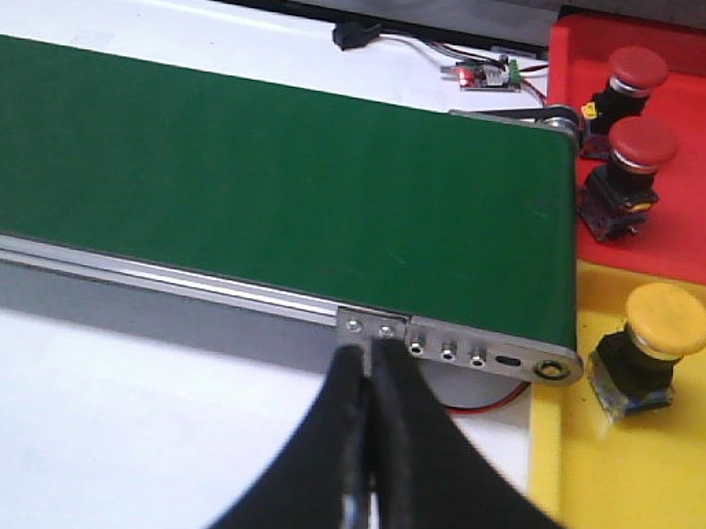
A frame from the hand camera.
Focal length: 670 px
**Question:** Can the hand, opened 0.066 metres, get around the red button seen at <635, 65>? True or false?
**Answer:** True

